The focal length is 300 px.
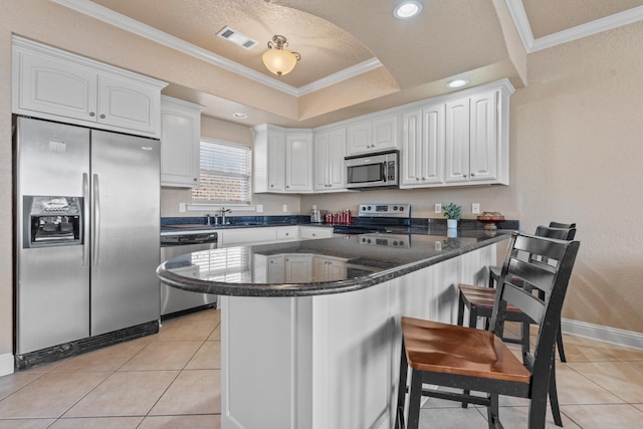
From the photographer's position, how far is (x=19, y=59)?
85.5 inches

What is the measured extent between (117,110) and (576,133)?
164 inches

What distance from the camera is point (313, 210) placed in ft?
16.6

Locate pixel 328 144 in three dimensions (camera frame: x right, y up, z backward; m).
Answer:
(0.10, 1.05, -4.49)

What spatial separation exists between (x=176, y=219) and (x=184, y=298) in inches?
41.1

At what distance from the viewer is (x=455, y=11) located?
204 centimetres

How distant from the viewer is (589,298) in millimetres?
2781

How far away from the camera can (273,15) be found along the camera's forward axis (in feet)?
8.55

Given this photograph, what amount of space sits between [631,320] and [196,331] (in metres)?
3.87

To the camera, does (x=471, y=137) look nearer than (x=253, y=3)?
No

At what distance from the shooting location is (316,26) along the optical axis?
2756 millimetres

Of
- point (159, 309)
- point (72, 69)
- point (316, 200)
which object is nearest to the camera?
point (72, 69)

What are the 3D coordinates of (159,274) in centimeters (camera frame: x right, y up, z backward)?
(-49, -18, -91)

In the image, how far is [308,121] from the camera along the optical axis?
168 inches

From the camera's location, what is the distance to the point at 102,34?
2539mm

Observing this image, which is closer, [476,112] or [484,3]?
[484,3]

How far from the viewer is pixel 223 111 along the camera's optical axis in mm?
3838

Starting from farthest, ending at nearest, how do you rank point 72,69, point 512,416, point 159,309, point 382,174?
point 382,174
point 159,309
point 72,69
point 512,416

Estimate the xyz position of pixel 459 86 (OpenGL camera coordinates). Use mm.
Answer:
(1416, 1308, -3090)

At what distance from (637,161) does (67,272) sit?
475 cm

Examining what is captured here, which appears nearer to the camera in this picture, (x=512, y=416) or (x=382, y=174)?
(x=512, y=416)

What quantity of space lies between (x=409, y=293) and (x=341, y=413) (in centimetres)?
64

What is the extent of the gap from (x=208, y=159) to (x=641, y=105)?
4.55 meters
